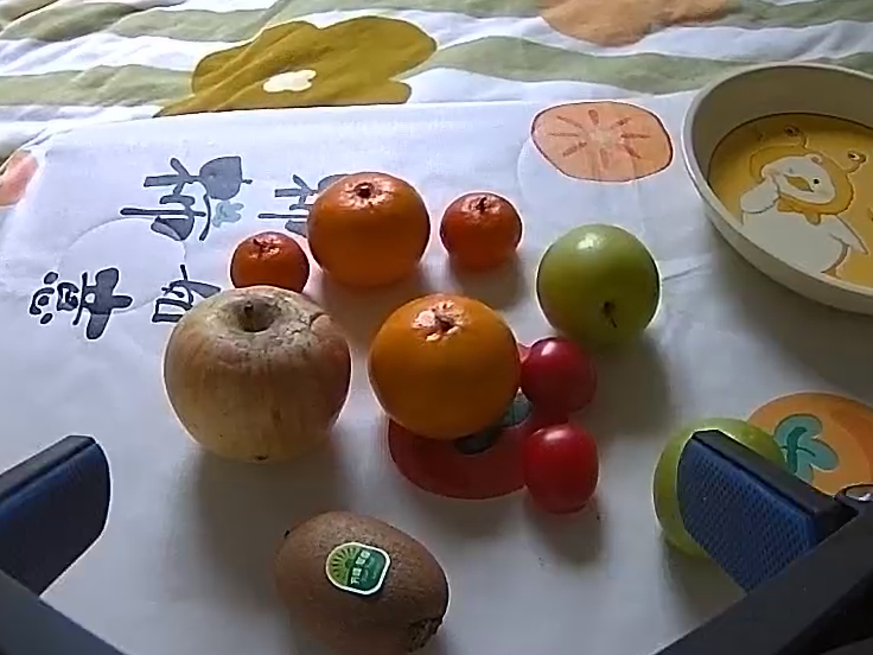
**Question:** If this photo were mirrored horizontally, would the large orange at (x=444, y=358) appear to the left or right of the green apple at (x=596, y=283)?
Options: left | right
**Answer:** right

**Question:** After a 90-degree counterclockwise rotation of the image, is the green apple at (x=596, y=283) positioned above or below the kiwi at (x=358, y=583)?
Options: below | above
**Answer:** above

